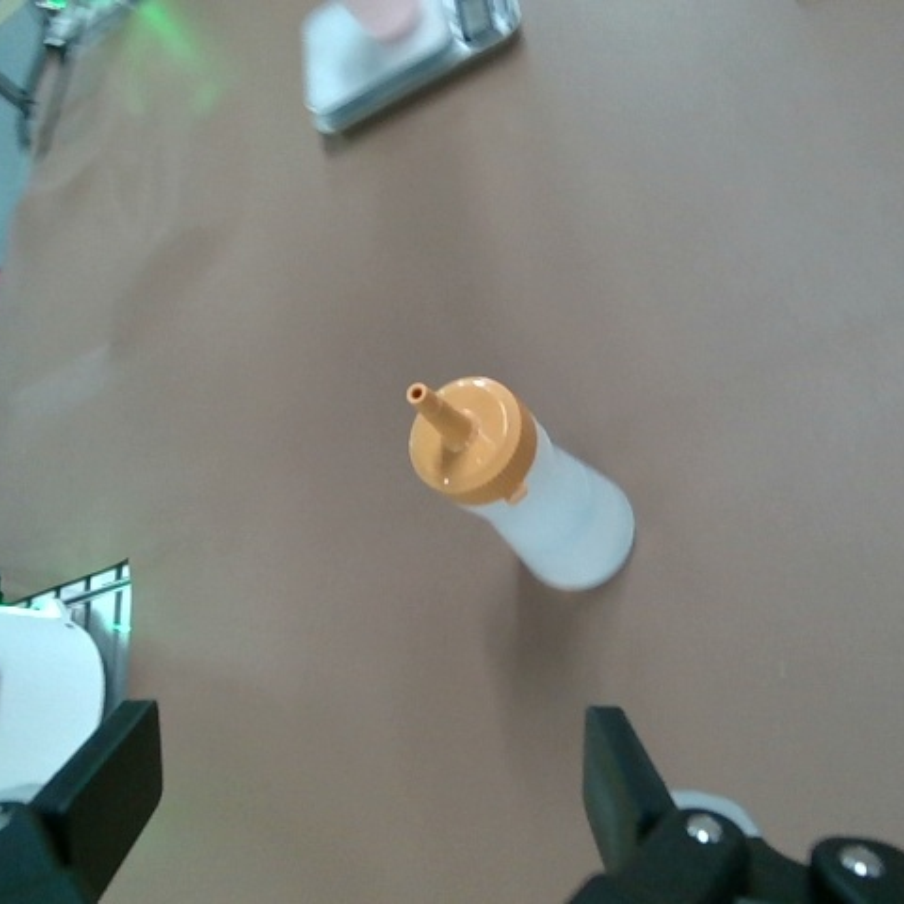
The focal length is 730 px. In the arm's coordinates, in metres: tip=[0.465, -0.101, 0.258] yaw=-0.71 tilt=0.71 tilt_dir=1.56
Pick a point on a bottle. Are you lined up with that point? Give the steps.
Bottle: pixel (483, 451)
Spot straight below the gripper: (648, 741)
Gap right in the picture ≈ -0.018 m
Gap up in the picture ≈ 0.110 m
Picture right, in the arm's axes = (cos(yaw), sin(yaw)) = (cos(-0.71), sin(-0.71)) = (0.758, -0.652)
Picture up, in the arm's axes = (-sin(yaw), cos(yaw)) = (0.652, 0.758)
Move = gap right * picture right + gap up * picture up = -0.018 * (0.758, -0.652) + 0.110 * (0.652, 0.758) = (0.058, 0.095) m
Target = tip + move = (0.465, -0.101) + (0.058, 0.095) = (0.523, -0.006) m
Length of the move = sqrt(0.058^2 + 0.095^2) = 0.111 m
Lined up (within 0.02 m)? 0.111 >= 0.02, so no
